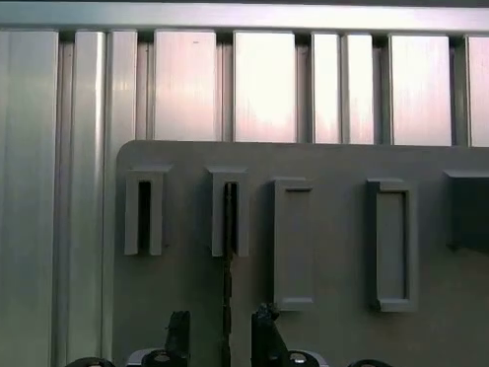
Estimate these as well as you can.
Based on the photo, the length of the grey holder block @ [391, 211] is estimated at 2.3 inches.
The depth of the grey holder block @ [391, 211] is 7.0 inches.
